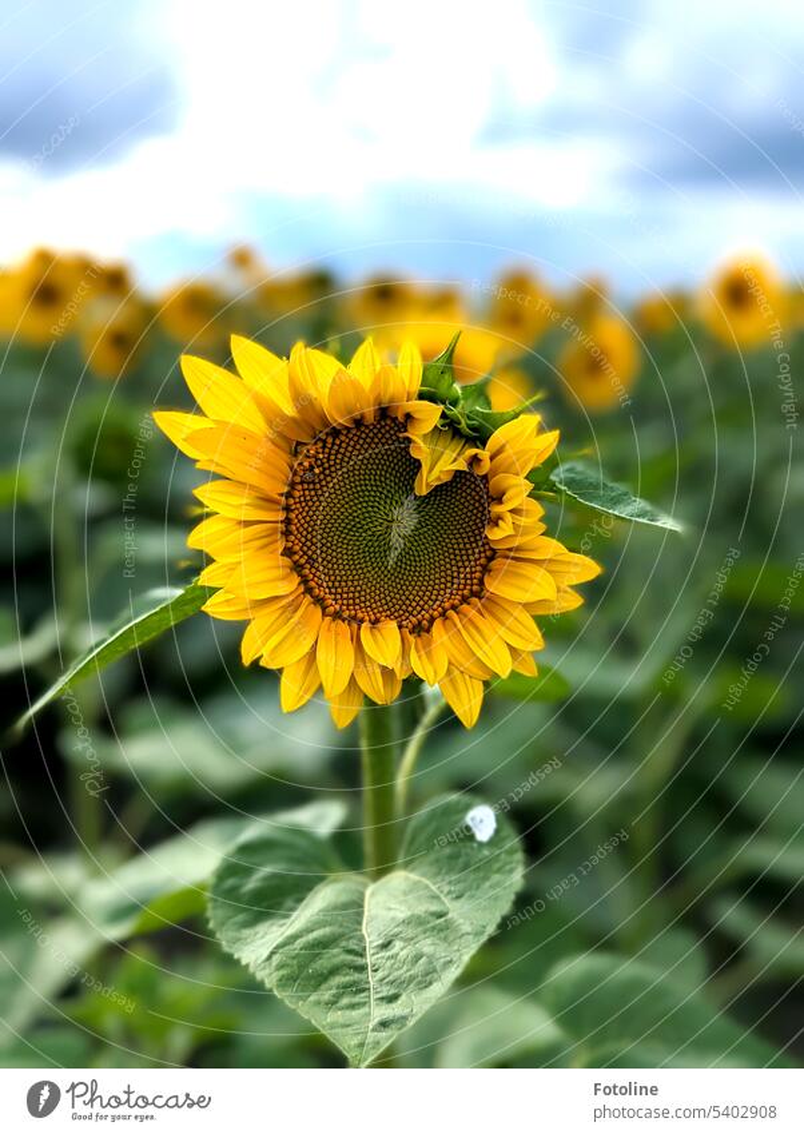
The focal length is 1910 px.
Depth of the sunflower center disc near <383, 528> from the viewer (cm)? Round it.
=> 89 cm.
need distance the sunflower stem near <379, 788> to the sunflower center disc near <383, 528>
Measure in cm. Round it.
=> 13 cm.
distance from the sunflower near <367, 529> to the green leaf near <365, 922> (cm)? Round it.
=> 18 cm.
I'd like the distance from the camera to the sunflower near <367, 529>. Measure in cm. Round it.
=> 89 cm.
Between point <318, 454> and the yellow petal near <245, 458>, how far is it (cm)? Round it.
=> 4 cm.
the depth at the sunflower stem near <379, 788> (cm)? Round it.
=> 91 cm.
What's the range from the camera to the green leaf near <365, 922> (cm)? Round it.
=> 87 cm.
what depth is the yellow petal near <245, 458> at
Measure in cm. Round it.
=> 85 cm.
